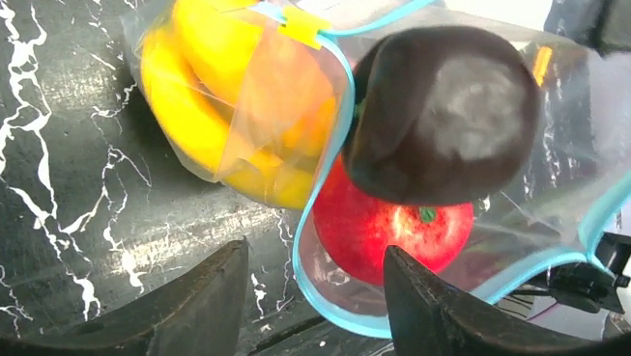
Report the depth value at pixel 380,79.
=> 0.131 meters.
What's the camera's distance to pixel 103,278?
=> 0.311 meters.
I need to know which is nearer the camera, pixel 51,96 or pixel 271,220.
=> Pixel 51,96.
